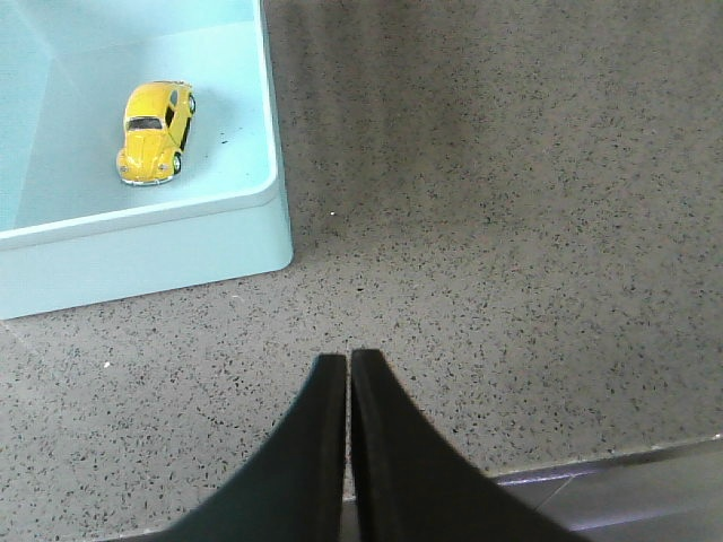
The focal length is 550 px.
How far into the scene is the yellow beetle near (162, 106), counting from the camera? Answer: 44.9 cm
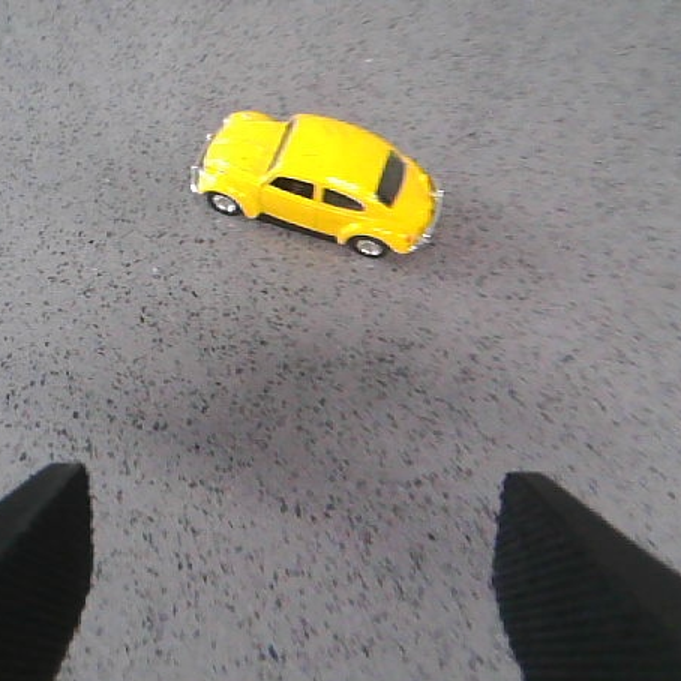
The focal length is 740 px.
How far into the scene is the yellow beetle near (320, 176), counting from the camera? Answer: 30.7 cm
